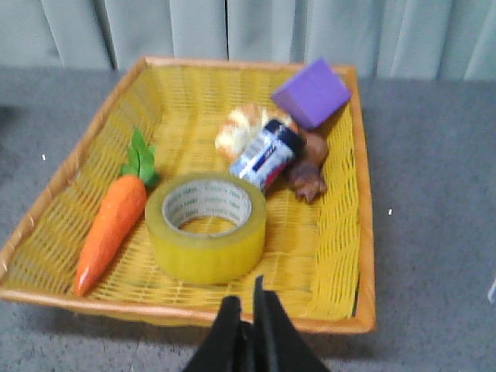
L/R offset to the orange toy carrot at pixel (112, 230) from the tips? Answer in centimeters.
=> left: 12.4 cm
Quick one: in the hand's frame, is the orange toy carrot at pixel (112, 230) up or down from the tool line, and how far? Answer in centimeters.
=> down: 9.6 cm
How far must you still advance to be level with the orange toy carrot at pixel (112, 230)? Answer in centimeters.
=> around 28.2 cm
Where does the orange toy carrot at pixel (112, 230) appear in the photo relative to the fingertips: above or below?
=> above
